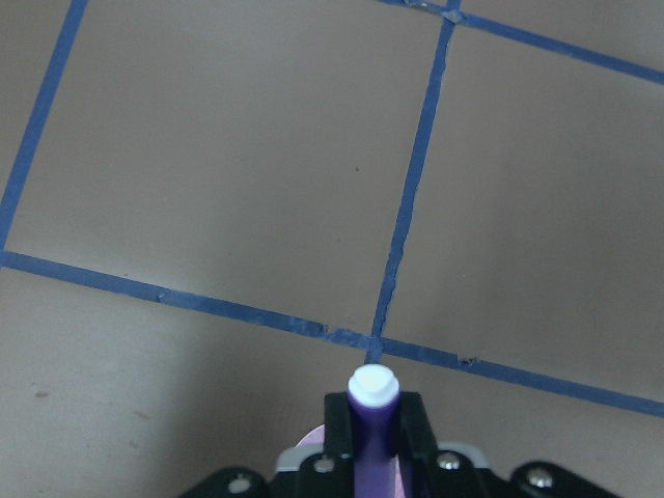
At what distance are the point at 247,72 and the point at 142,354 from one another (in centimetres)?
19.6

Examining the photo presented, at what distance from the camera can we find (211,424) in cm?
29.5

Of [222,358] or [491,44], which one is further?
[491,44]

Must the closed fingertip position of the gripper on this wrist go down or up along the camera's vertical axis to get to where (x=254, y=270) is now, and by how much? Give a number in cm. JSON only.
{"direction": "up", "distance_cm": 4.5}

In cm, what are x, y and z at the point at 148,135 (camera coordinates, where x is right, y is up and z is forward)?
(-12.1, 7.5, 31.2)

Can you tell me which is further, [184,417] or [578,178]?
[578,178]

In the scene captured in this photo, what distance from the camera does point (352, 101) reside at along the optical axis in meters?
0.33

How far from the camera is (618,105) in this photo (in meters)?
0.35

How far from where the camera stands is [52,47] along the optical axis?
1.026 ft

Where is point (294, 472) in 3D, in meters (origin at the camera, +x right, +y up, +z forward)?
(-0.009, -0.050, 0.109)

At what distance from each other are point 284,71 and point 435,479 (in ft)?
0.94

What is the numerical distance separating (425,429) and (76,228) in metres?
0.26

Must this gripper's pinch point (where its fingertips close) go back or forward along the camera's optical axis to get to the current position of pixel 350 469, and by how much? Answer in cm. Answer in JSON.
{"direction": "back", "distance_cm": 4.8}

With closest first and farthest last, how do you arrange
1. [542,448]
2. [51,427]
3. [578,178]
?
[51,427], [542,448], [578,178]

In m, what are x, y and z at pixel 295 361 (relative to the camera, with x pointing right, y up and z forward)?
(-0.025, -0.070, 0.305)

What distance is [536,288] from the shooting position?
0.33 metres

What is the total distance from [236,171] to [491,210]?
0.572ft

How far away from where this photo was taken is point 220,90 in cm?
32.1

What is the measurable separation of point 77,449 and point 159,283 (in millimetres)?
108

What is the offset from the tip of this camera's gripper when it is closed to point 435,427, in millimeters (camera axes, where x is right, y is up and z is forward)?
(52, -56, 149)

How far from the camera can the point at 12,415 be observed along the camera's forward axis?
0.28 meters

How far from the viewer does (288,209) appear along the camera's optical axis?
316mm

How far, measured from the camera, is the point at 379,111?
33.1 centimetres

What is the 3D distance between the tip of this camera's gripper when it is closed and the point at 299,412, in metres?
0.15

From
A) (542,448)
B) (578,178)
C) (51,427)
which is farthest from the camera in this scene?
(578,178)

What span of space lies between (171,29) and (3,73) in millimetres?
110

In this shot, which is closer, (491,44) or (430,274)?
(430,274)
